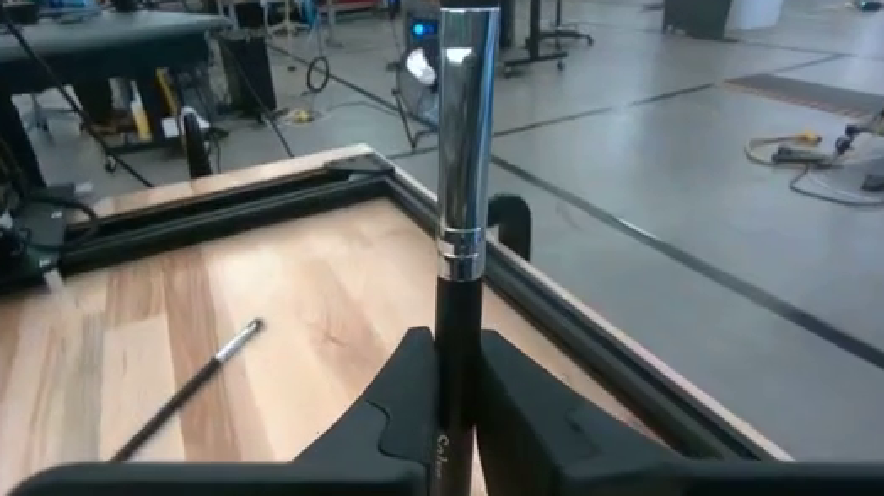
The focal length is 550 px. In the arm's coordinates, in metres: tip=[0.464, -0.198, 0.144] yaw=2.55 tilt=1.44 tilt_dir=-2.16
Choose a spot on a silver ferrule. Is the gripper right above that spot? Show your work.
Silver ferrule: pixel (469, 24)
Going straight down, the gripper lands at: (454, 347)
Gap right in the image ≈ 0.001 m
Gap up in the image ≈ -0.001 m
Image right, in the arm's axes = (cos(yaw), sin(yaw)) = (cos(2.55), sin(2.55)) = (-0.830, 0.558)
Image up, in the arm's axes = (-sin(yaw), cos(yaw)) = (-0.558, -0.830)
Move = gap right * image right + gap up * image up = 0.001 * (-0.830, 0.558) + (-0.001) * (-0.558, -0.830) = (0.000, 0.001) m
Goal = tip + move = (0.464, -0.198) + (0.000, 0.001) = (0.464, -0.197) m
Length of the move = sqrt(0.000^2 + 0.001^2) = 0.001 m
Lined up (within 0.02 m)? 0.001 < 0.02, so yes
